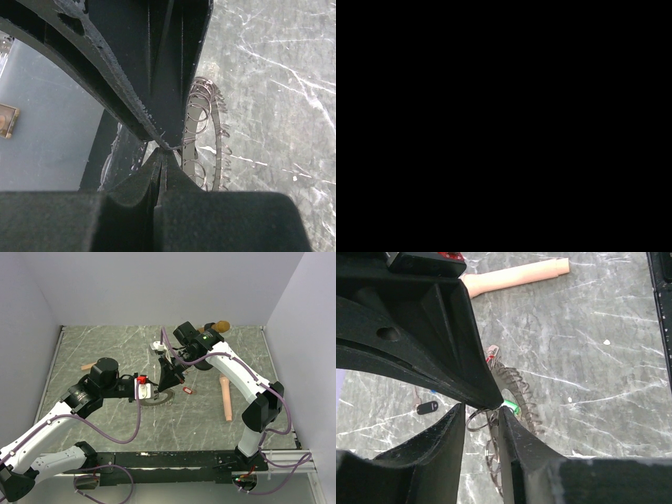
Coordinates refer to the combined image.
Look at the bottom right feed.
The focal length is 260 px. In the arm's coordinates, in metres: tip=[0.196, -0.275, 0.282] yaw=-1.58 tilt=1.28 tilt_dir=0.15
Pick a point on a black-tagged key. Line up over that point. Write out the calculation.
Black-tagged key: pixel (427, 407)
Spot straight below the gripper: (482, 409)
Error right in the picture ≈ -0.268 m
Error up in the picture ≈ 0.088 m
Picture right, in the arm's axes = (cos(yaw), sin(yaw)) = (cos(-1.58), sin(-1.58)) = (-0.009, -1.000)
Picture up, in the arm's axes = (-sin(yaw), cos(yaw)) = (1.000, -0.009)
Move = error right × picture right + error up × picture up = -0.268 × (-0.009, -1.000) + 0.088 × (1.000, -0.009) = (0.090, 0.267) m
Goal = tip + move = (0.196, -0.275) + (0.090, 0.267) = (0.286, -0.008) m
Length of the move = √(0.090² + 0.267²) = 0.282 m
Lined up before the move (within 0.02 m)? 0.282 ≥ 0.02, so no
